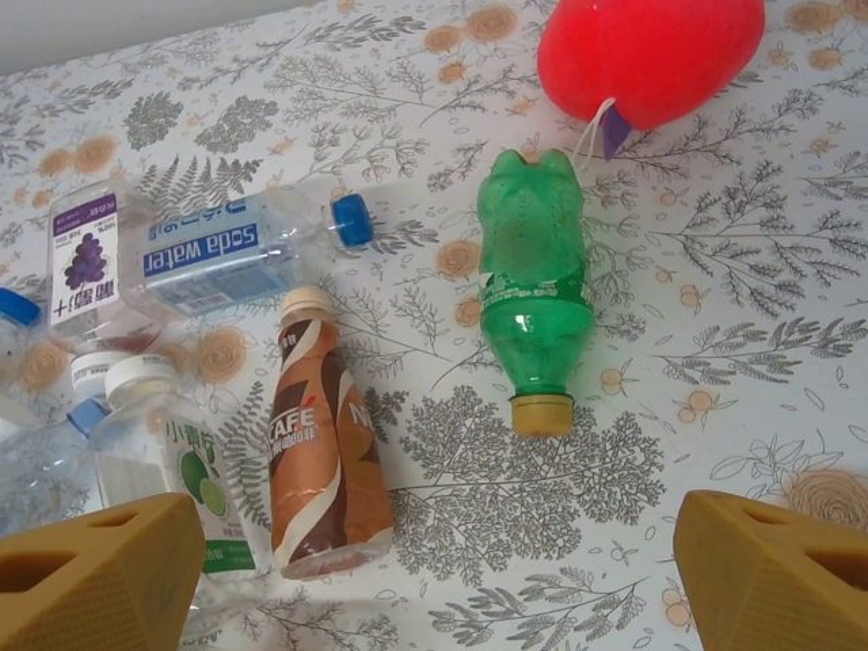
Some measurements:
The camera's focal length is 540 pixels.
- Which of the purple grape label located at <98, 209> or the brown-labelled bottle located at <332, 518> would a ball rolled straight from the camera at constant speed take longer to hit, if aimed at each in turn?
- The purple grape label
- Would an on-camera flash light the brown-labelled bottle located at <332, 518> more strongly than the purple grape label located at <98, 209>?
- Yes
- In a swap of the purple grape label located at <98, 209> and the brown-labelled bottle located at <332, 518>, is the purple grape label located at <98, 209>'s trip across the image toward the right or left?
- Right
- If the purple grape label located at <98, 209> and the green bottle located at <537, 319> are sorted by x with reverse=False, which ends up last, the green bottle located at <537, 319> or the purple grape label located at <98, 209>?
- The green bottle
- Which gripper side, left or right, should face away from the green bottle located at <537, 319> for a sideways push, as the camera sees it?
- Left
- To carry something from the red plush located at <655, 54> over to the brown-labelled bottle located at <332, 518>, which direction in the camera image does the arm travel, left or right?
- Left
